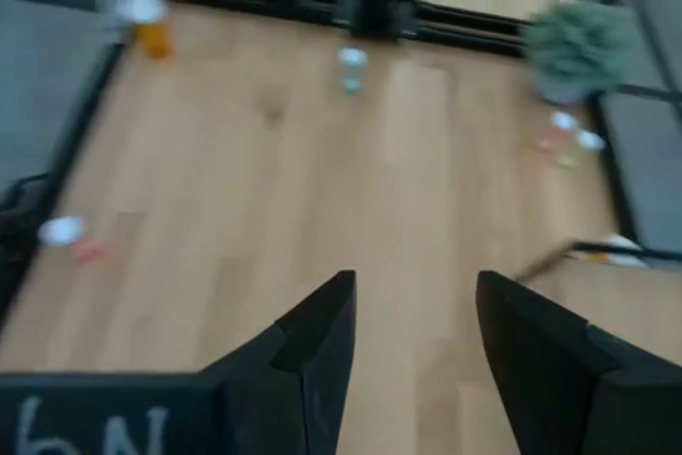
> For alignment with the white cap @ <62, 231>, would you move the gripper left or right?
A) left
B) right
A) left
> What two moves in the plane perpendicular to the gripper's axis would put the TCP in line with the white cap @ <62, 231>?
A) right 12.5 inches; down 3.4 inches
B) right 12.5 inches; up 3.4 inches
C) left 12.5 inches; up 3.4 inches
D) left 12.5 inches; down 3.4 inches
D) left 12.5 inches; down 3.4 inches
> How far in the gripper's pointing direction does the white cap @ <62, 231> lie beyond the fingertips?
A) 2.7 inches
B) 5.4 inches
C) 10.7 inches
C) 10.7 inches
